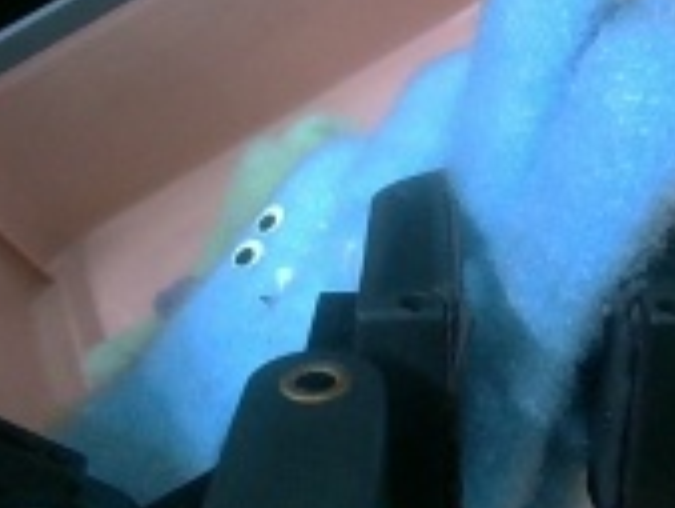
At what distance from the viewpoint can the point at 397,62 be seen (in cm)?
34.8

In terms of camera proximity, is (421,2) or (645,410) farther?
(421,2)

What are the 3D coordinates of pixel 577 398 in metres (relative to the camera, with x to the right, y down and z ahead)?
(0.023, 0.014, 0.083)

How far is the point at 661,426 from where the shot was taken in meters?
0.074

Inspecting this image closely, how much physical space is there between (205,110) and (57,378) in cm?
11.0

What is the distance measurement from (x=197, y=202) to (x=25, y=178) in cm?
6.1

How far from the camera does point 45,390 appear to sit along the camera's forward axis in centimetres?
30.4

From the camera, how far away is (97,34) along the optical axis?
0.301m

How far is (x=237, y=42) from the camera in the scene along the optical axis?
32.2cm

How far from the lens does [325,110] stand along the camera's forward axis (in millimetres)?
347

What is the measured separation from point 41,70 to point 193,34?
0.172 ft

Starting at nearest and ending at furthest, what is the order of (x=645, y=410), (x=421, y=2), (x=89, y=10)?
1. (x=645, y=410)
2. (x=89, y=10)
3. (x=421, y=2)

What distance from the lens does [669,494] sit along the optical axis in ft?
0.247

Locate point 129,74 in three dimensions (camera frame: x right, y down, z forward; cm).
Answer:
(-7.3, -6.4, 31.4)

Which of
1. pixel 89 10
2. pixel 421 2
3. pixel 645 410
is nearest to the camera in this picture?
pixel 645 410

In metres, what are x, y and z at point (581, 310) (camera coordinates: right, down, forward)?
(0.022, 0.005, 0.078)

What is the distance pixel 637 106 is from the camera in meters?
0.076

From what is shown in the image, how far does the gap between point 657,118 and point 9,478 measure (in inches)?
3.01

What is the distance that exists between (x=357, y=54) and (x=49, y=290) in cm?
14.8

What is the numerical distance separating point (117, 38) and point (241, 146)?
2.63 inches

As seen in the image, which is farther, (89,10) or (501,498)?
(89,10)

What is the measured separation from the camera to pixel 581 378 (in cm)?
8.2
